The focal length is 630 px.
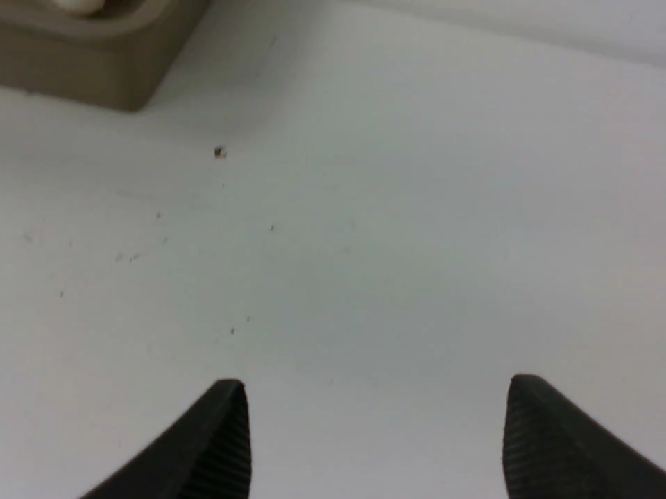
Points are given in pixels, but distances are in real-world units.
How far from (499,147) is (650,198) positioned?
108mm

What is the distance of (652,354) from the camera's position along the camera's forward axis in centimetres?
35.2

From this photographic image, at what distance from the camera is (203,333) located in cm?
34.1

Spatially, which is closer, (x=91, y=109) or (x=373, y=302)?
(x=373, y=302)

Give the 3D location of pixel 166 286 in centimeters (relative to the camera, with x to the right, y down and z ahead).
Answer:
(-9.3, 2.1, 35.7)

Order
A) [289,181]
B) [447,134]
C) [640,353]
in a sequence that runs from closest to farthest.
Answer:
[640,353]
[289,181]
[447,134]

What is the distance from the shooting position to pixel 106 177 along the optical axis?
401mm

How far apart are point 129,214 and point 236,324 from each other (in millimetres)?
101

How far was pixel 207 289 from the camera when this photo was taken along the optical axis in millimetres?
357

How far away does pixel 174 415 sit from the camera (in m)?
0.313

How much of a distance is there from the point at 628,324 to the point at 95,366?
296mm

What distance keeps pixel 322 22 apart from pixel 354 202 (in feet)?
0.632

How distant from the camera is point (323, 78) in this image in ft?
1.554

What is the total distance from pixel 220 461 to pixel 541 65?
48.2 cm

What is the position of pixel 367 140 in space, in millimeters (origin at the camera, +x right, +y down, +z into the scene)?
(24, -76, 439)

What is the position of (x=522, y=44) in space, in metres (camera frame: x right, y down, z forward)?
(0.157, -0.170, 0.519)

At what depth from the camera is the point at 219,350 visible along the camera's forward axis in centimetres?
33.5

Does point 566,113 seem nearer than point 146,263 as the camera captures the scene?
No

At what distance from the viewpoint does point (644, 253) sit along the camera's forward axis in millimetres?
396

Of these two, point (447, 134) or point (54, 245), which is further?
point (447, 134)

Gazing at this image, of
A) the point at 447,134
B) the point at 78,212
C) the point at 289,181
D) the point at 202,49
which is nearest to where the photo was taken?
the point at 78,212

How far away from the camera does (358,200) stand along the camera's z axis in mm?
405

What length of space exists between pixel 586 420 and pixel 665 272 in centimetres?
34.0
